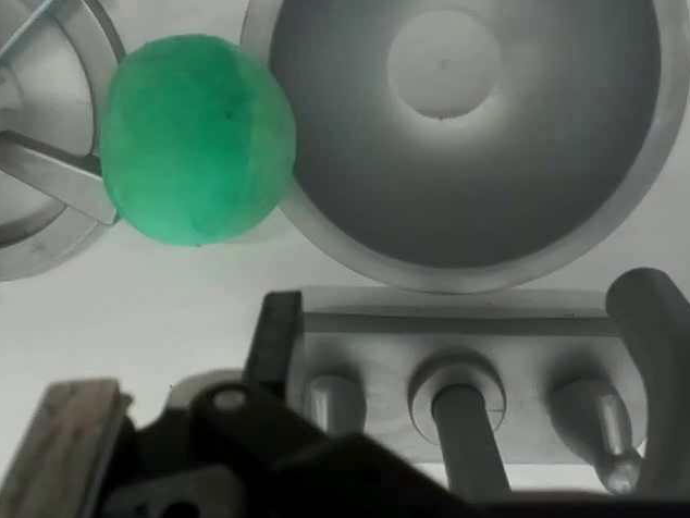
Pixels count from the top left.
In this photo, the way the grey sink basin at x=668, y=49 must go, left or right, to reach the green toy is left.
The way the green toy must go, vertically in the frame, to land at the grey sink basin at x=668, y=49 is up.
